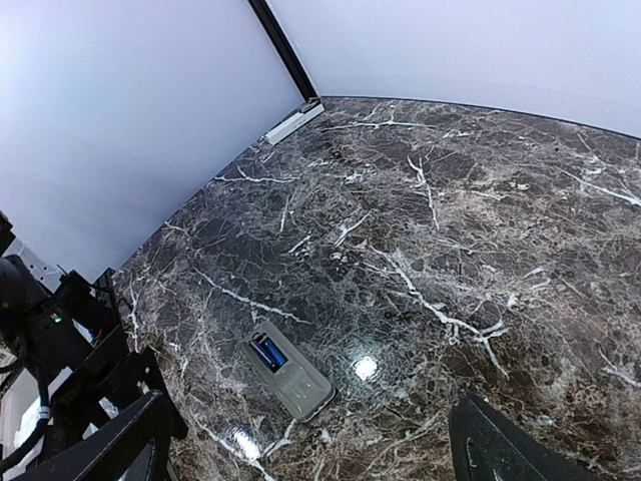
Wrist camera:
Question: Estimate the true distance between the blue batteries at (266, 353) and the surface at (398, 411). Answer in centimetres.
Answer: 15.3

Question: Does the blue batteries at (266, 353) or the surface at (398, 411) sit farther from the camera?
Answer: blue batteries at (266, 353)

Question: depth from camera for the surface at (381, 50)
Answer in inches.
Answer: 24.9

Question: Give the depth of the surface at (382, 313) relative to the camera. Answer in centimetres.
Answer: 35.1

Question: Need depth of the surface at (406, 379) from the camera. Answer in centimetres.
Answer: 29.0

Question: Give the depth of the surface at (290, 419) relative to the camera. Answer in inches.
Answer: 12.3

